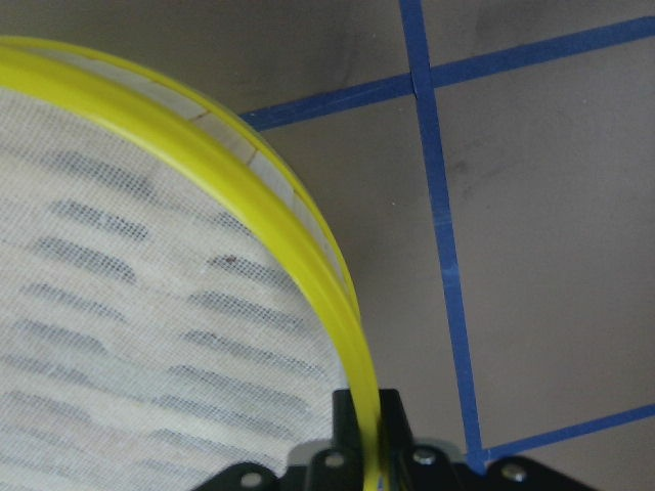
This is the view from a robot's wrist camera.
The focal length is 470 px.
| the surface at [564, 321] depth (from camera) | 28.3 cm |
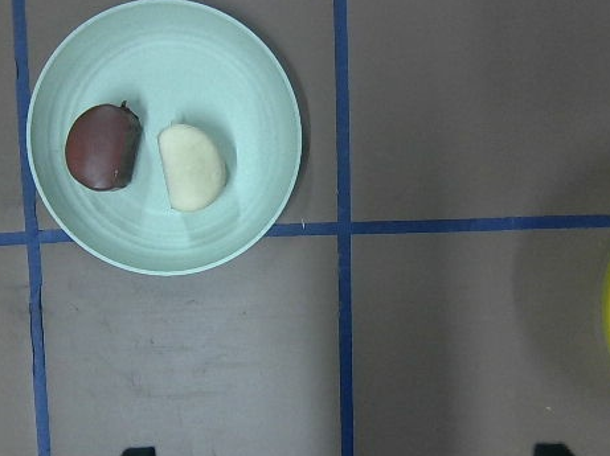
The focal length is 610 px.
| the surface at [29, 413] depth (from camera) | 48.2 cm |
